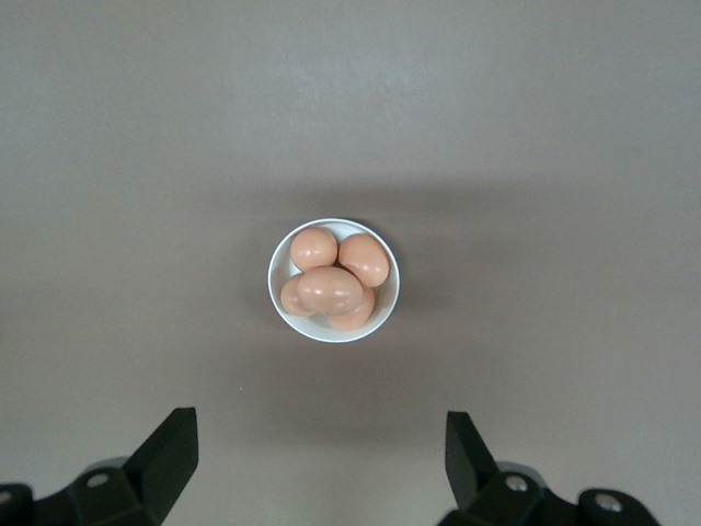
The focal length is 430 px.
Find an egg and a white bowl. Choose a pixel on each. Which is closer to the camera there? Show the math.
Egg: at (326, 289), depth ≈ 35.5 cm
White bowl: at (314, 328), depth ≈ 40.5 cm
Comparison: 35.5 < 40.5
Closer to the camera: egg
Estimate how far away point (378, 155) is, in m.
0.39
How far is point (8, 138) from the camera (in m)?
0.40
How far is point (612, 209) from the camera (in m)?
0.40
